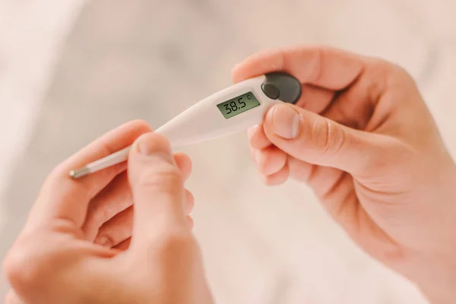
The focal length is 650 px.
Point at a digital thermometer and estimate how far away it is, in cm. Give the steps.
Location: (218, 115)
Endpoints: (70, 175), (298, 81)
Span in the image = sqrt((298 - 70)**2 + (175 - 81)**2) = 247 px
Real span ~ 12.0 cm
Depth = focal length * real span / span in the image = 650 * 12.0 / 247 = 31.6 cm
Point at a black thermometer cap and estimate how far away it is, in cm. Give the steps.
Location: (282, 87)
Endpoints: (265, 81), (300, 93)
Span in the image = sqrt((300 - 265)**2 + (93 - 81)**2) = 37 px
Real span ~ 1.9 cm
Depth = focal length * real span / span in the image = 650 * 1.9 / 37 = 33.4 cm
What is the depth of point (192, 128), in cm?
31.1
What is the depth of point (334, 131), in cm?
30.7
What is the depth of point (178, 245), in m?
0.246
